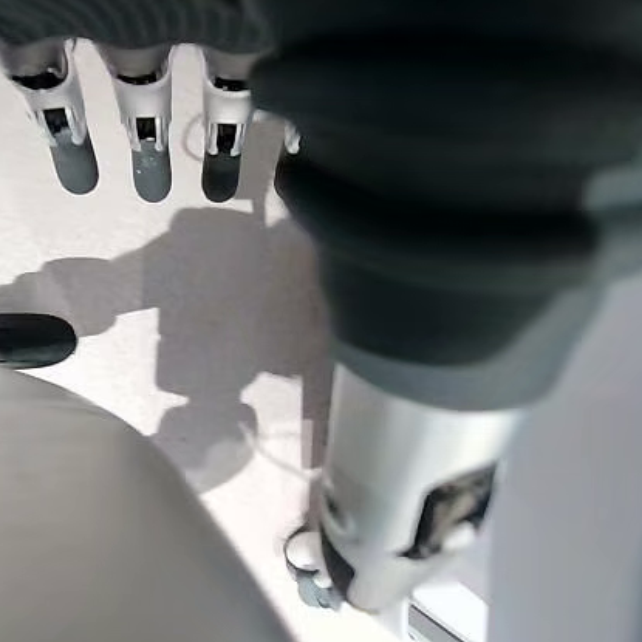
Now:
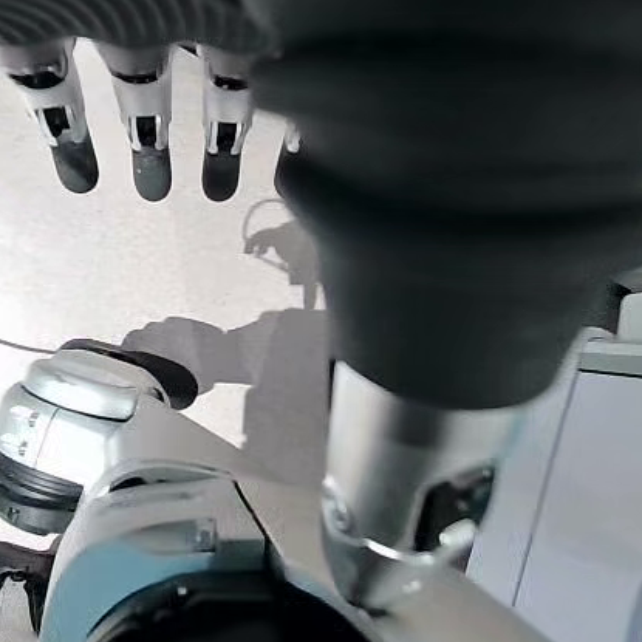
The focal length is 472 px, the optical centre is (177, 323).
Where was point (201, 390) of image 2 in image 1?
[82, 334]
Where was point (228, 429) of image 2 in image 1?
[118, 364]
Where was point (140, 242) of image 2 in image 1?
out of view
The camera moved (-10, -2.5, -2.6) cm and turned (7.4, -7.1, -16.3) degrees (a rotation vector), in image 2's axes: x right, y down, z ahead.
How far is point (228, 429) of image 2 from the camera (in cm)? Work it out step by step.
Same point in image 1: (118, 364)
Lens distortion: small
With the camera's turn undone = (118, 364) rotated by (-7.4, 7.1, 16.3) degrees = (158, 415)
Shift in x = 158 - 228 = -70 px
Pixels from centre = 158 - 177 = -19 px
Depth = (focal length · move right - pixels from centre · move ahead) / shift = (472 · (-10) - (-19) · (-2.6)) / (-70) = (-4720 - 49.4) / (-70) = -4769.4 / (-70) = 68.1 cm
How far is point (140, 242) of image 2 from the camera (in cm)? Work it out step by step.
Same point in image 1: out of view, so can't triangulate
Depth by eye ≈ 66.9 cm
